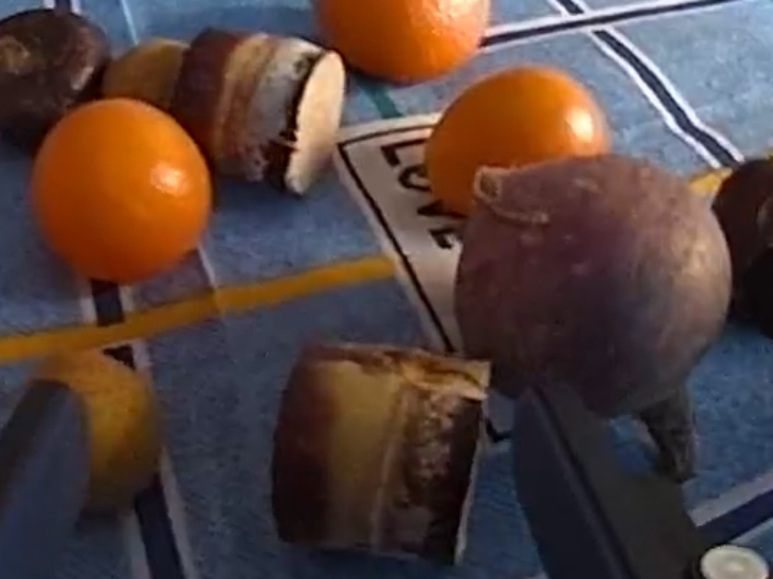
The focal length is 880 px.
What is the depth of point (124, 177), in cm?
16.7
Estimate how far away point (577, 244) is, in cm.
12.7
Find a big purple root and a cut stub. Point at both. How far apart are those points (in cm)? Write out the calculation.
Big purple root: pixel (589, 277), depth ≈ 12.5 cm
Cut stub: pixel (385, 445), depth ≈ 11.8 cm
Difference in the image plane ≈ 3.8 cm
Depth difference = 12.5 − 11.8 = 0.7 cm
Distance = √(difference in the image plane² + depth difference²) = √(3.8² + 0.7²) = 3.9 cm
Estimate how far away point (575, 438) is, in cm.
9.4
